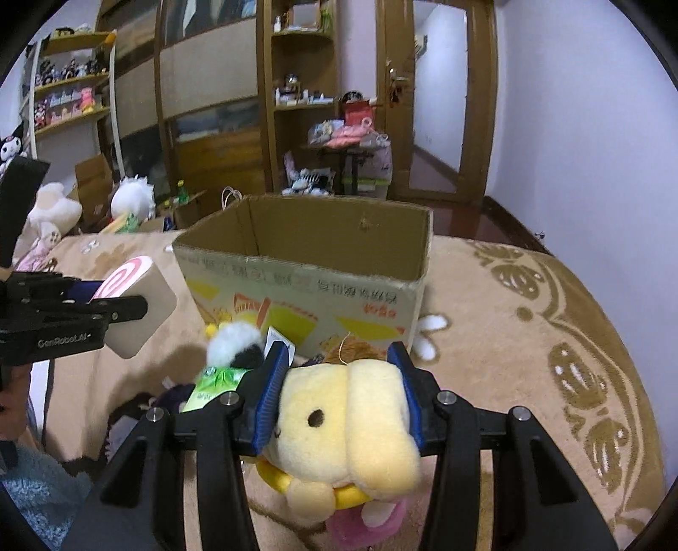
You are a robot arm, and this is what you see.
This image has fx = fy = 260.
Tell me how far into the scene the surface at (394,61) sits, measured from the camera. Report lengths in cm.
The camera is 128.8 cm from the surface at (394,61).
Find out if the surface at (372,100) is farther than 300 cm from the camera
No
what is distance between the surface at (281,77) and the surface at (372,100)
Report lengths in cm.
Looks like 64.2 cm.
closest to cam between the surface at (281,77) and the surface at (210,315)?
The surface at (210,315), by the look of it.
dist the surface at (498,160) to the surface at (199,361), in cm?
Just about 219.1 cm.
